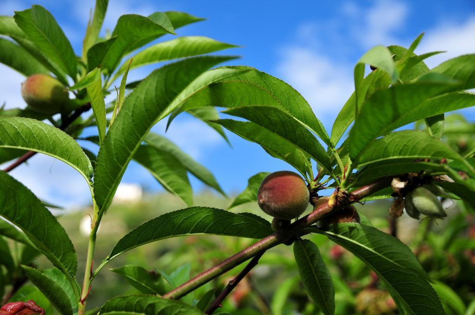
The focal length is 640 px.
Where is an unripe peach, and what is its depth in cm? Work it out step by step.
Pixel: (283, 195)
Edges: (257, 192), (309, 198)
Size in the image = sqrt((309 - 257)**2 + (198 - 192)**2) = 52 px
Actual size ~ 3.0 cm
Distance from the camera = focal length * actual size / size in the image = 640 * 3.0 / 52 = 36.9 cm
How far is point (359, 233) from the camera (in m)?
0.352
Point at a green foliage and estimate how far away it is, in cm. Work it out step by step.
Pixel: (193, 227)
Edges: (112, 249), (269, 222)
Size in the image = sqrt((269 - 112)**2 + (249 - 222)**2) = 159 px
Actual size ~ 9.2 cm
Distance from the camera = focal length * actual size / size in the image = 640 * 9.2 / 159 = 37.0 cm
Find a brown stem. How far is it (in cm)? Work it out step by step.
Pixel: (276, 238)
Edges: (162, 297), (390, 177)
Size in the image = sqrt((390 - 162)**2 + (297 - 177)**2) = 258 px
Actual size ~ 14.4 cm
Distance from the camera = focal length * actual size / size in the image = 640 * 14.4 / 258 = 35.7 cm
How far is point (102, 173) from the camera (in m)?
0.347
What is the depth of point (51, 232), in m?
0.354
